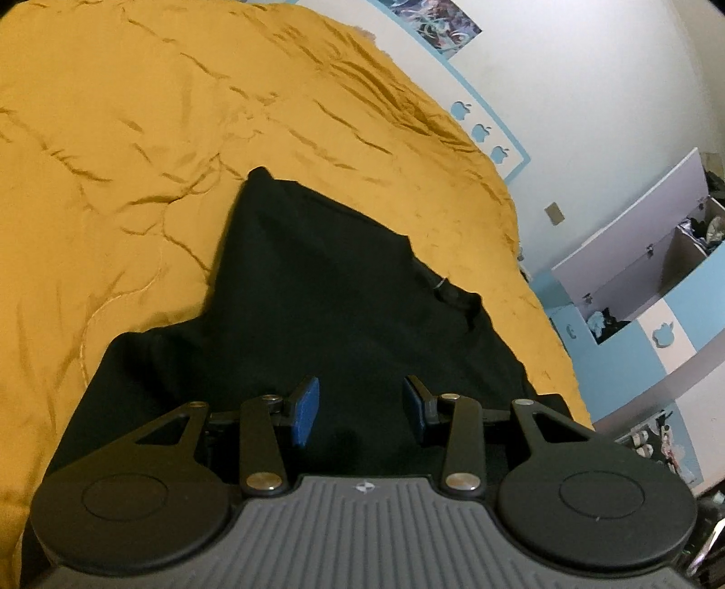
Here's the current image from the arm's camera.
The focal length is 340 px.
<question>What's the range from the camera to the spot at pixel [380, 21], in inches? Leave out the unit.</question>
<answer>50.7</answer>
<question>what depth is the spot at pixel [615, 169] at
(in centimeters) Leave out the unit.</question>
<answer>165.7</answer>
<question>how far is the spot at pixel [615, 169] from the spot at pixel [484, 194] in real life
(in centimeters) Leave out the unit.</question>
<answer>117.5</answer>
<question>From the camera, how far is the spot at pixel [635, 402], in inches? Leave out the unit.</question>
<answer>52.7</answer>
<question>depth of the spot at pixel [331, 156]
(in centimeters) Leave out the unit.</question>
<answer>56.3</answer>
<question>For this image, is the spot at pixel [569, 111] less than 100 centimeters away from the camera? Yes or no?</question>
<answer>no</answer>
